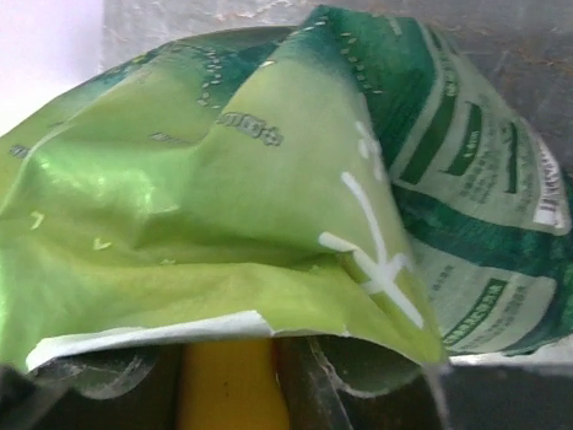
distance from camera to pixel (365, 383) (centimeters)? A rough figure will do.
7 cm
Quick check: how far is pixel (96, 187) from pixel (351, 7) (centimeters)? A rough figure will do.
23 cm
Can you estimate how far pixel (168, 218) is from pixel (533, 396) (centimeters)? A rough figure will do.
7 cm
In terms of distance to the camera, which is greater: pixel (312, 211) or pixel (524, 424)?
Pixel (312, 211)
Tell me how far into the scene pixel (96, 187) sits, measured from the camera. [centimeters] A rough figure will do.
10 cm
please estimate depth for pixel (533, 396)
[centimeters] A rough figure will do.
3 cm
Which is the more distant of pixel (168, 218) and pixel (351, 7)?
Pixel (351, 7)
